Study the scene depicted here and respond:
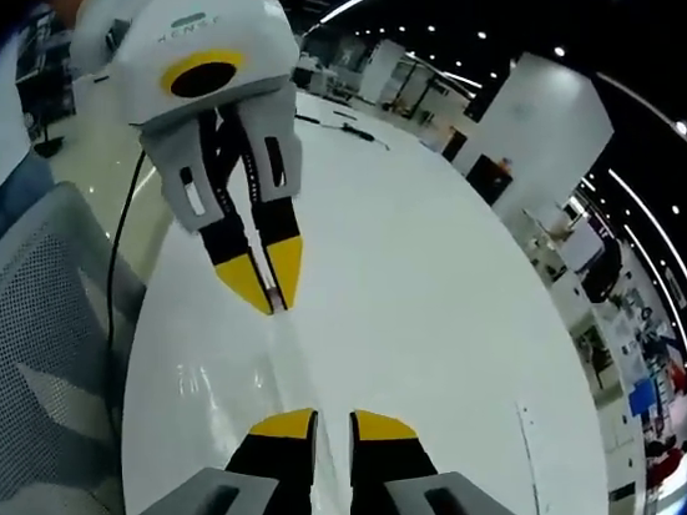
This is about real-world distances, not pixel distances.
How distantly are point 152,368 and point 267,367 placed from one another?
0.401ft

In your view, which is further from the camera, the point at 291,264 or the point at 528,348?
the point at 528,348

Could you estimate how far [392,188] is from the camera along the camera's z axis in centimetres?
72.9

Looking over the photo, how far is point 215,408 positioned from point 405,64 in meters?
5.083

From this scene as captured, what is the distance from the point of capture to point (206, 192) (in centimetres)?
12.3

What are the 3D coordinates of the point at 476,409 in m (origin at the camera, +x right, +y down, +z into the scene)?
(0.210, 0.227, 0.316)

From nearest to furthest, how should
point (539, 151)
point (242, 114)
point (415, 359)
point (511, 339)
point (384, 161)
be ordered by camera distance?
point (242, 114)
point (415, 359)
point (511, 339)
point (384, 161)
point (539, 151)

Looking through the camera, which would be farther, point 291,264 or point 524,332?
point 524,332

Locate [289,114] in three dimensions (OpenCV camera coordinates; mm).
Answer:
(-27, -76, 121)

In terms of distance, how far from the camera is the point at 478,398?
333 millimetres

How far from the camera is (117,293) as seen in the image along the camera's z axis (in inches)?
8.93

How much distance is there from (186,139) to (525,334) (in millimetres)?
731

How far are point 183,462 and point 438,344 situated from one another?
37.4cm

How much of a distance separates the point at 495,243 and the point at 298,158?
91.7 cm

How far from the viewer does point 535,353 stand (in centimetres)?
49.4

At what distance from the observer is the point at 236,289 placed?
0.146 metres

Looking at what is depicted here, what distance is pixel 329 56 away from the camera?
3.250m

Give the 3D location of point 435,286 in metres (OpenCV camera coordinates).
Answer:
(0.179, 0.053, 0.485)

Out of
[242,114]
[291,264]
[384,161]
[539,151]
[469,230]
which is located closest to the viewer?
[242,114]

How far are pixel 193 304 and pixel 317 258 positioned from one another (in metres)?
0.195

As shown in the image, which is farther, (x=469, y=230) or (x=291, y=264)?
(x=469, y=230)

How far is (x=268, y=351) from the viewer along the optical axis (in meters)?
0.262

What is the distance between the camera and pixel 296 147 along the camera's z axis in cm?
13.1
